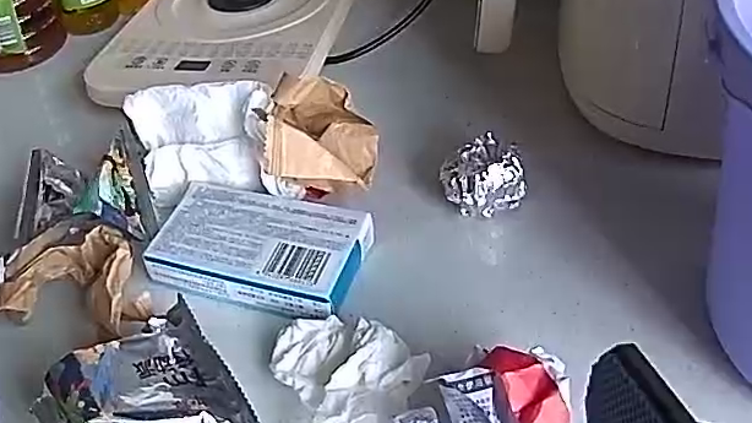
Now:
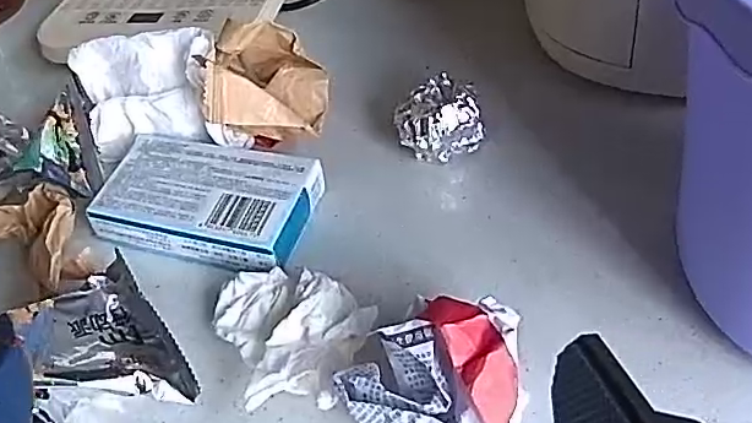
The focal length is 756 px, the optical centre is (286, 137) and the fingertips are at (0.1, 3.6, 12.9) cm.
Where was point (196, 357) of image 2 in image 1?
[258, 399]
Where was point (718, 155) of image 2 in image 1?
out of view
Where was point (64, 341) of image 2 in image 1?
[130, 382]
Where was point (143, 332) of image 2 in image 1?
[205, 375]
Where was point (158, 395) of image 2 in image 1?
out of view
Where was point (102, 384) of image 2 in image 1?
out of view
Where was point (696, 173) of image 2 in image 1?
[730, 234]
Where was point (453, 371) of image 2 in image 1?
[511, 416]
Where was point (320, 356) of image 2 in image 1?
[377, 400]
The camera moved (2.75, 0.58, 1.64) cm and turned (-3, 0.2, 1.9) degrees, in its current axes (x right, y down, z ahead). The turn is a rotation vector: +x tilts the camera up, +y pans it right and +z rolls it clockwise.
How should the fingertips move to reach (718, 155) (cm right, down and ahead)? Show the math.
In image 1: out of view, so can't triangulate
Depth by eye ≈ 24.2 cm
Right of the camera ≈ 15.7 cm
Down from the camera ≈ 0.6 cm
Offset = (right, down, depth) − fingertips = (15.7, 0.6, 24.2) − (0.1, 3.6, 12.9) = (15.6, -3.0, 11.3) cm
Would the fingertips close on that exact spot? no
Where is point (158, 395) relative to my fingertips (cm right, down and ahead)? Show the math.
In image 1: out of view, so can't triangulate
Depth by eye ≈ 29.5 cm
Right of the camera ≈ -5.3 cm
Down from the camera ≈ 10.6 cm
Offset = (right, down, depth) − fingertips = (-5.3, 10.6, 29.5) − (0.1, 3.6, 12.9) = (-5.4, 7.0, 16.6) cm
Would the fingertips close on that exact spot? no
